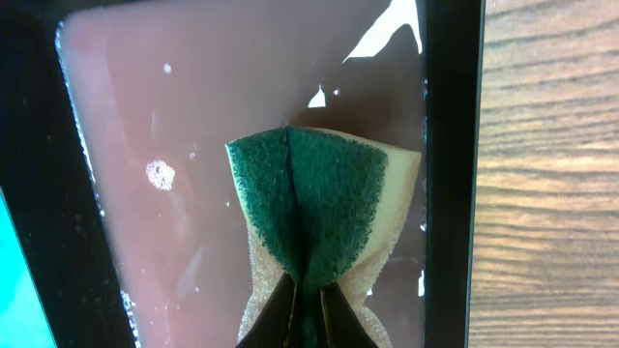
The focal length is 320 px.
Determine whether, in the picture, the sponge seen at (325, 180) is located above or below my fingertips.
The sponge seen at (325, 180) appears above the fingertips in the picture.
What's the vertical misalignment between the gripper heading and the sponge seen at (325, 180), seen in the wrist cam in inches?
Should be 1.0 inches up.
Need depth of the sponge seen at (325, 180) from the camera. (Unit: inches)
That's 4.0 inches.
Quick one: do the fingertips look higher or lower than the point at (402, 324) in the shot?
In the shot, the fingertips appear higher than the point at (402, 324).
